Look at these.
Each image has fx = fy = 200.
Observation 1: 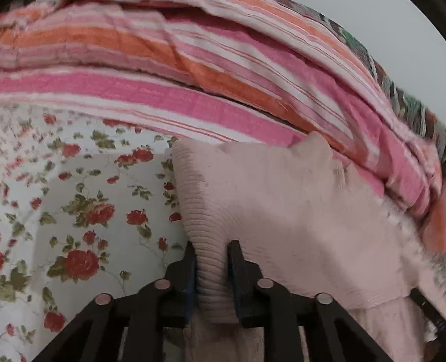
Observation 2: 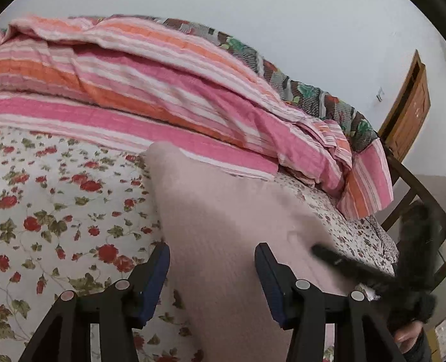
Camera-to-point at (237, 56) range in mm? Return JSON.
{"value_mm": 440}
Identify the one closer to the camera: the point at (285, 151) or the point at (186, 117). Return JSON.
{"value": "point at (186, 117)"}
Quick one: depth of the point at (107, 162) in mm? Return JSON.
{"value_mm": 235}
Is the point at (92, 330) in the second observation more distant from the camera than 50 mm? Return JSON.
{"value": true}
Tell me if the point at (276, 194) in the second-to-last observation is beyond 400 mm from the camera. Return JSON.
{"value": false}
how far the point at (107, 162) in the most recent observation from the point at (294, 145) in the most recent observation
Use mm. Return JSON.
{"value_mm": 415}
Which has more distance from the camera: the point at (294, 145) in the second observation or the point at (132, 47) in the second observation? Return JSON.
{"value": "point at (294, 145) in the second observation"}
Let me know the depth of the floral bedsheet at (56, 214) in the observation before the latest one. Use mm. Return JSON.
{"value_mm": 95}
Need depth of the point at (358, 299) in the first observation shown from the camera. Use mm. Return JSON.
{"value_mm": 121}
